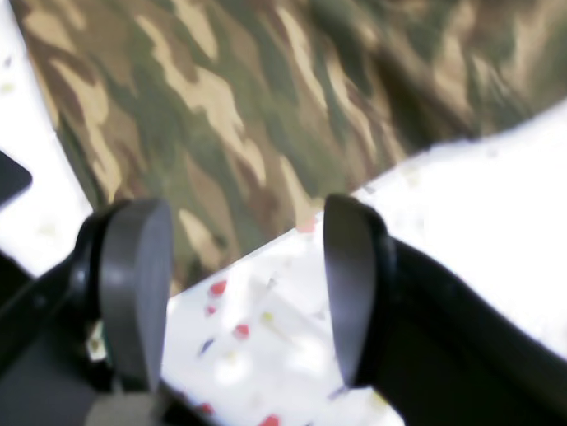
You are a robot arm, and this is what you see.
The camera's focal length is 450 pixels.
- pixel (67, 304) depth: 3.0 inches
- pixel (98, 123) distance from viewpoint: 9.0 inches
- lens-to-pixel (406, 146) distance: 10.3 inches
- pixel (336, 119) z-depth: 10.1 inches
